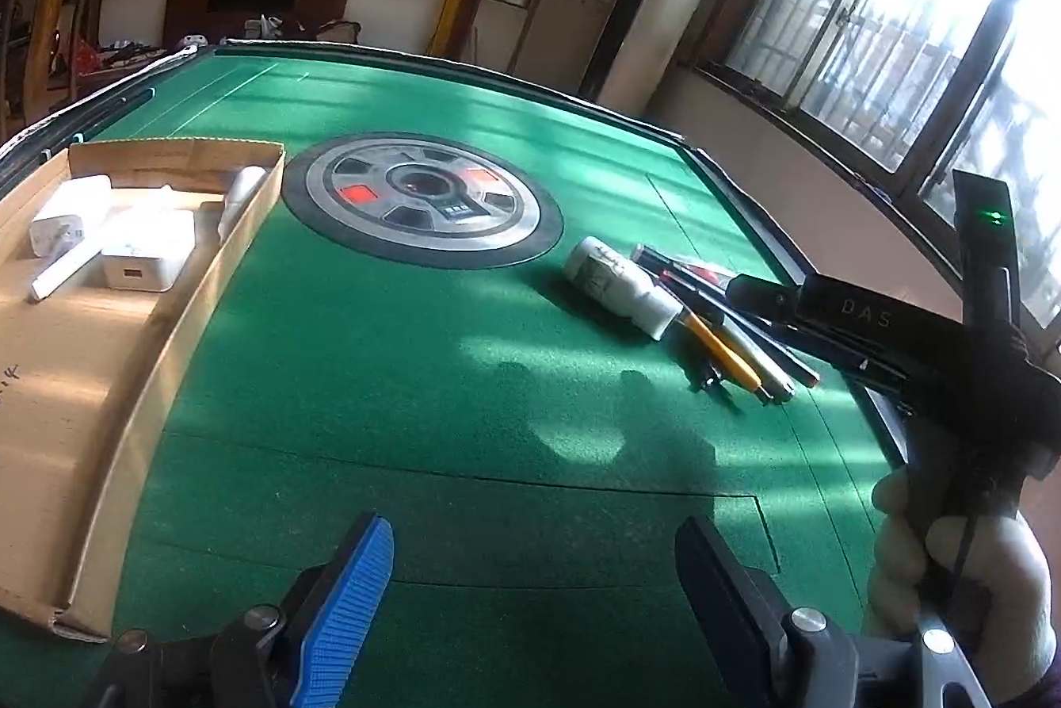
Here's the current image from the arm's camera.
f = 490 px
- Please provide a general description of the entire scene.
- A green-topped table with a round grey panel at its centre stands in a sunlit room beside a barred window. A cardboard tray containing several white items lies on the left, while a white bottle and a group of pens and tools lie on the right. Gripper jaws are visible in the foreground, and a hand holds a black device at the right edge.
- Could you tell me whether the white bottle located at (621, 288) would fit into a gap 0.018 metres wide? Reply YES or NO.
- NO
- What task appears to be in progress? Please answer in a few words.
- Sorting small items into a tray
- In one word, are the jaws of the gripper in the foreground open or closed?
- Open
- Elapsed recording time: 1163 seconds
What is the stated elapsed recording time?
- The stated elapsed recording time is 1163 seconds.
